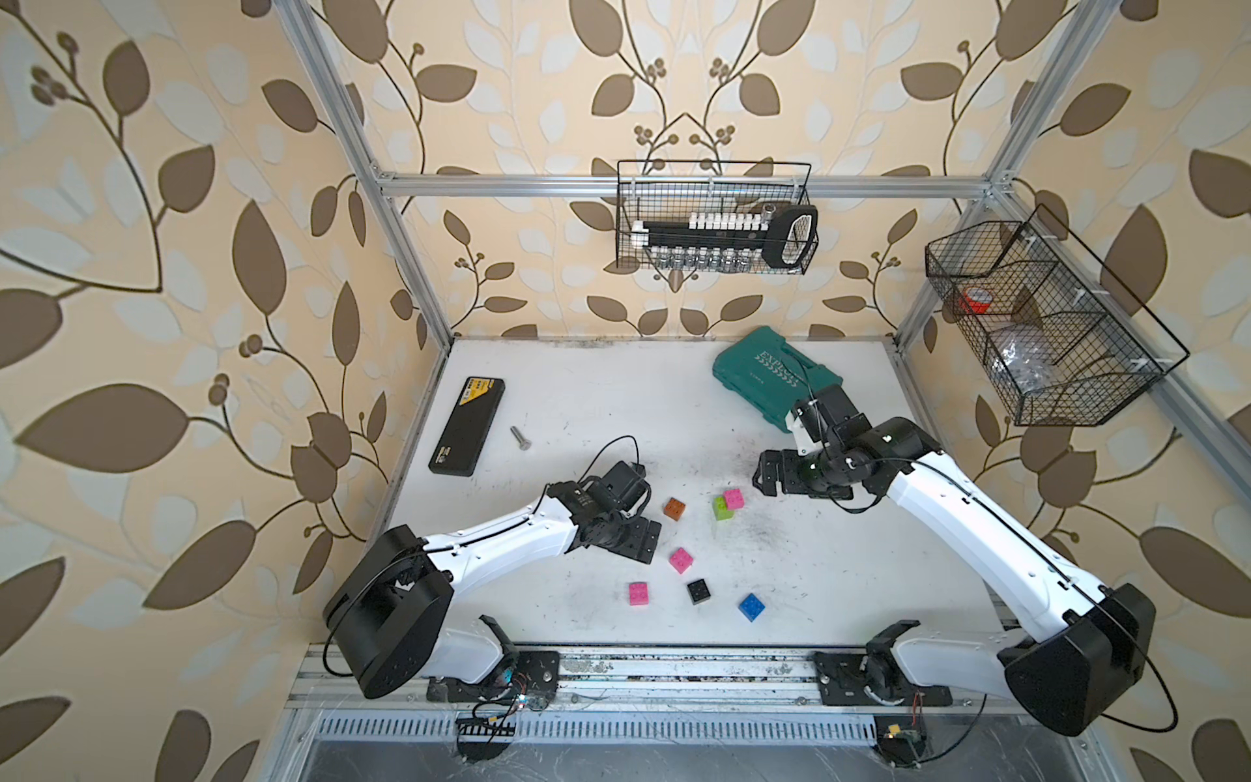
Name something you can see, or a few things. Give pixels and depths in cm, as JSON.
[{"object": "dark blue lego brick", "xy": [750, 607], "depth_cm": 81.3}, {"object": "black lego brick", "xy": [698, 590], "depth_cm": 82.5}, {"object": "red tape roll", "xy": [976, 299], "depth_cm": 81.6}, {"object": "centre pink lego brick", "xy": [681, 560], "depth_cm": 86.9}, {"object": "black socket holder tool", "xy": [786, 237], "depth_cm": 85.6}, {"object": "lower left pink lego brick", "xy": [639, 592], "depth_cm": 82.3}]
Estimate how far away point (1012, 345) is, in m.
0.71
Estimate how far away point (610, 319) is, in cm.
122.9
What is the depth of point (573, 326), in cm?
123.7
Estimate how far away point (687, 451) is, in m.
1.01
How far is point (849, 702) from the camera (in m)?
0.73
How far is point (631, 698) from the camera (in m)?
0.74
